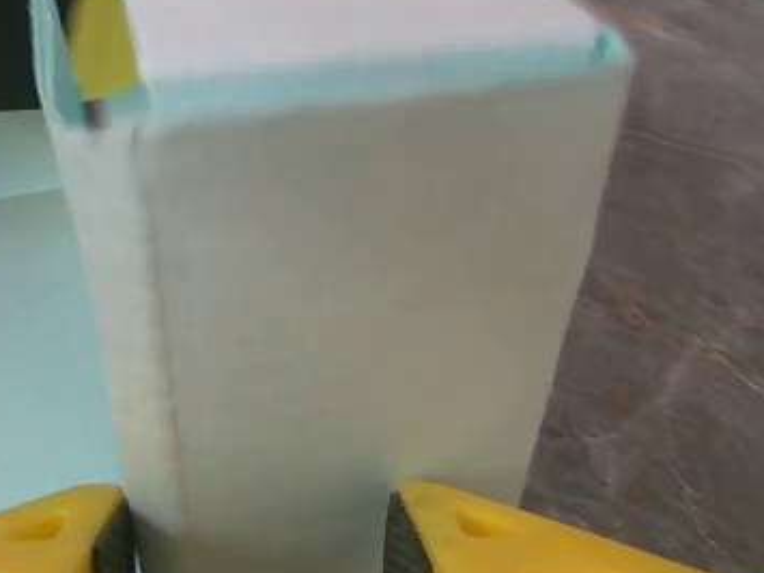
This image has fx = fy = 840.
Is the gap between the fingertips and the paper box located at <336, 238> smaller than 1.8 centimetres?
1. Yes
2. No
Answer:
2
